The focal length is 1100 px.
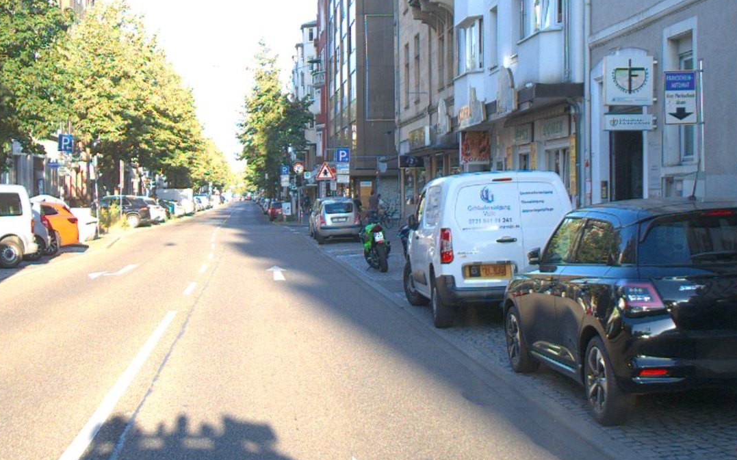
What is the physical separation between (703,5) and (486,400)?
33.2ft

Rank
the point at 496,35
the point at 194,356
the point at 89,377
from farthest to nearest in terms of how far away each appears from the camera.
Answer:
1. the point at 496,35
2. the point at 194,356
3. the point at 89,377

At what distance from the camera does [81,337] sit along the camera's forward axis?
12.4 metres

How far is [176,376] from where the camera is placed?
982 cm

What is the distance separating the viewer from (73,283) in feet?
68.2

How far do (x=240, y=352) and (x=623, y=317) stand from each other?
5.01 metres

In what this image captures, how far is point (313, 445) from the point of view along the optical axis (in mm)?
7151

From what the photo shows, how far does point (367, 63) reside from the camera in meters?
69.8

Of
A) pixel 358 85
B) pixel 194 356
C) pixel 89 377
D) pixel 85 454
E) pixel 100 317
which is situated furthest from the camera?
pixel 358 85

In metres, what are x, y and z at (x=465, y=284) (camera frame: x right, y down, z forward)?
(1.16, 0.62, 13.40)

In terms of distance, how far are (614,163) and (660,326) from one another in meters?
15.3

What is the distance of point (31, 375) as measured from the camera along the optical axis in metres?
9.72

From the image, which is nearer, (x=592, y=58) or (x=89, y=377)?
(x=89, y=377)

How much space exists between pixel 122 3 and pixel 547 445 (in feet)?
208

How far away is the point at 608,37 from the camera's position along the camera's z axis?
69.9ft

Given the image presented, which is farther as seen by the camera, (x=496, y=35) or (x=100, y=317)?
(x=496, y=35)

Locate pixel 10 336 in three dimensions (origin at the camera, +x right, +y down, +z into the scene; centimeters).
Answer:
(-409, 117, 1238)

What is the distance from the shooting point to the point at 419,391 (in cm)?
937

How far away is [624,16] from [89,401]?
14.8 meters

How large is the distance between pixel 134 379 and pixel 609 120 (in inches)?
449

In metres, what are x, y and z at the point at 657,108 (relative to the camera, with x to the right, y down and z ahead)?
(4.84, -1.95, 19.00)

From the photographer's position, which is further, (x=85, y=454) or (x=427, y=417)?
(x=427, y=417)

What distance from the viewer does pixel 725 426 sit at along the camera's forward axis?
7677 millimetres
